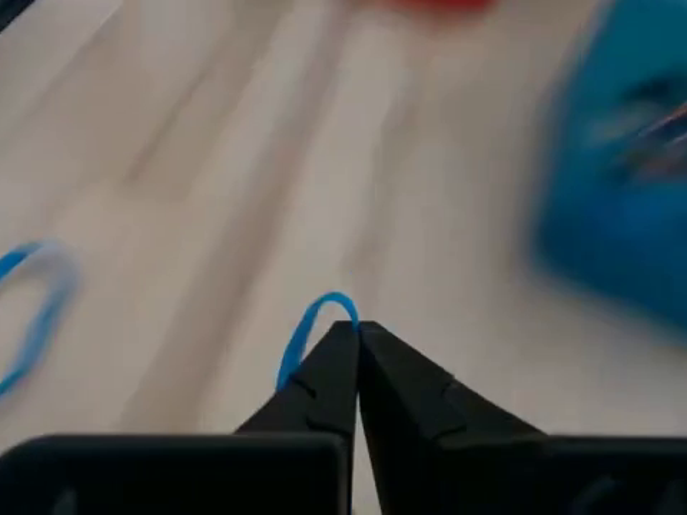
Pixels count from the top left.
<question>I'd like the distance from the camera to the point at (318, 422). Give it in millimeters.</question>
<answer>Approximately 61 mm.</answer>
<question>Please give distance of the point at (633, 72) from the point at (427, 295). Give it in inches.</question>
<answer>Approximately 8.5 in.</answer>
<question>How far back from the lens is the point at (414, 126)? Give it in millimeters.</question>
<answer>Approximately 267 mm.</answer>
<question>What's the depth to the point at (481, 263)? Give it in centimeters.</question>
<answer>Approximately 22.7 cm.</answer>
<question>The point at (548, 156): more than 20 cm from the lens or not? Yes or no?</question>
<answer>Yes.</answer>
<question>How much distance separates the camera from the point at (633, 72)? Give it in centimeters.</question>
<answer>Approximately 30.3 cm.</answer>
